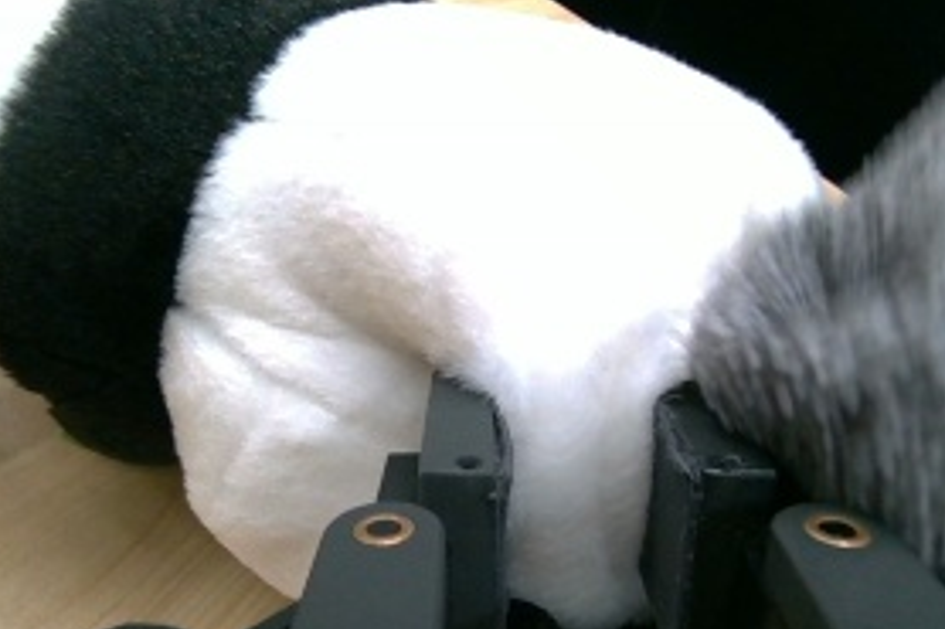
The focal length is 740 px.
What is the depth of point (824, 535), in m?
0.07
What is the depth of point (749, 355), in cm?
8.5
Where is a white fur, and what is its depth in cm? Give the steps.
Pixel: (487, 185)
Edges: (198, 207), (652, 398)
Size in the image = sqrt((652 - 198)**2 + (398 - 207)**2) = 493 px
Actual size ~ 6.6 cm
Distance = focal length * actual size / size in the image = 740 * 6.6 / 493 = 9.9 cm
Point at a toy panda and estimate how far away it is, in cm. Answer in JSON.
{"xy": [202, 212], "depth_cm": 10.0}
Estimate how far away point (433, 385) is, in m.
0.10
